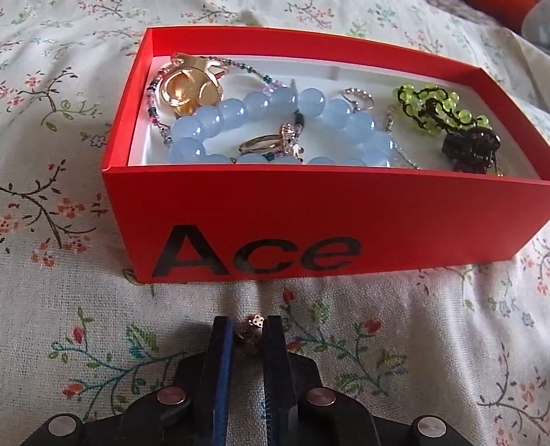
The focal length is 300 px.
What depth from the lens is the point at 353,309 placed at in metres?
0.126

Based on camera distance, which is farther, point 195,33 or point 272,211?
point 195,33

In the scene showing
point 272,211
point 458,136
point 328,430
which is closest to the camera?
point 328,430

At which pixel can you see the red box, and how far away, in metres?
(336, 221), 0.106 metres

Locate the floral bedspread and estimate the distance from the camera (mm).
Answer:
(11,315), 94 mm

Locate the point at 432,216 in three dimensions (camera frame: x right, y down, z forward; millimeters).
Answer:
(53, -2, 110)

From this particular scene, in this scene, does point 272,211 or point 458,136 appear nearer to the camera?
point 272,211

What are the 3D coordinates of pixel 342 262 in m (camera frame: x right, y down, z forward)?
(0.025, 0.014, 0.127)

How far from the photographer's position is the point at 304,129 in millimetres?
133

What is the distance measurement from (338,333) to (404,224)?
4.5 cm

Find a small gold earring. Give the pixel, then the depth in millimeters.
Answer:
[258,320], 118 millimeters

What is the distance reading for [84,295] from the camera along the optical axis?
108mm

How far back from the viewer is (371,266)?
0.132 meters

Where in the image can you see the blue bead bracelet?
[280, 125]

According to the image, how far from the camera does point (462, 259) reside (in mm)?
141

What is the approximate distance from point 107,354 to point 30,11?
0.394m

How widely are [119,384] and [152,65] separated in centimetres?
12.3

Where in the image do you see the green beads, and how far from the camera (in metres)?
[432,110], 0.141 metres

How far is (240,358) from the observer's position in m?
0.111

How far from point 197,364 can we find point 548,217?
6.11 inches

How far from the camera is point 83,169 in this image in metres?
0.140

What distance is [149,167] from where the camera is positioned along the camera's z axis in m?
0.080
